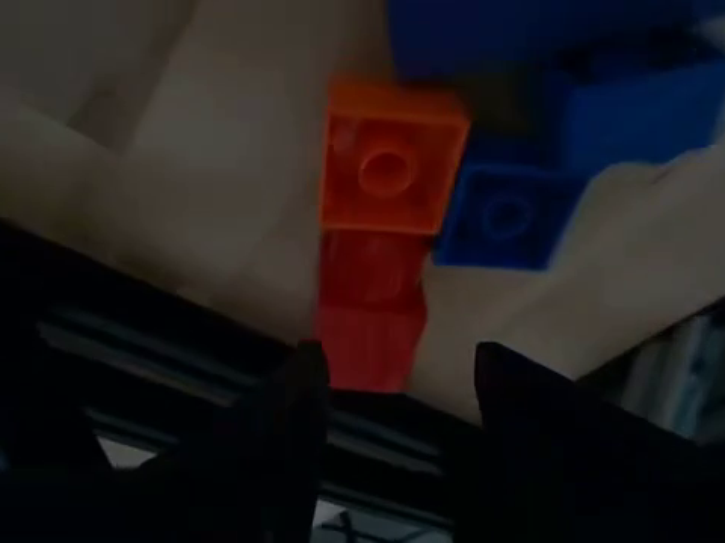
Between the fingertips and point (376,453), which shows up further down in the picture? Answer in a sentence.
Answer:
Point (376,453) is further down in the picture.
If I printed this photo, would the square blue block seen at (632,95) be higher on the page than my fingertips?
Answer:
Yes.
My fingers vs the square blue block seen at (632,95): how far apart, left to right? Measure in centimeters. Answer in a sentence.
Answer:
The off-center distance of the square blue block seen at (632,95) from the gripper centerline is 4.4 centimeters right.
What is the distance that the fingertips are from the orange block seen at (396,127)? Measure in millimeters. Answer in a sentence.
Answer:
The orange block seen at (396,127) is located 52 millimeters from the end effector's fingertips.
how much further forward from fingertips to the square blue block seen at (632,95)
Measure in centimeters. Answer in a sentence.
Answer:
For the fingertips to be even with the square blue block seen at (632,95), the arm must advance 0.7 centimeters.
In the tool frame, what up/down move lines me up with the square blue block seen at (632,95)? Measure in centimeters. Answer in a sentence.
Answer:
For the arm to point straight at the square blue block seen at (632,95), its up/down shift in gripper coordinates is 5.6 centimeters up.
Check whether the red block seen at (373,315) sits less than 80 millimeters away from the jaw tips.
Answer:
Yes.
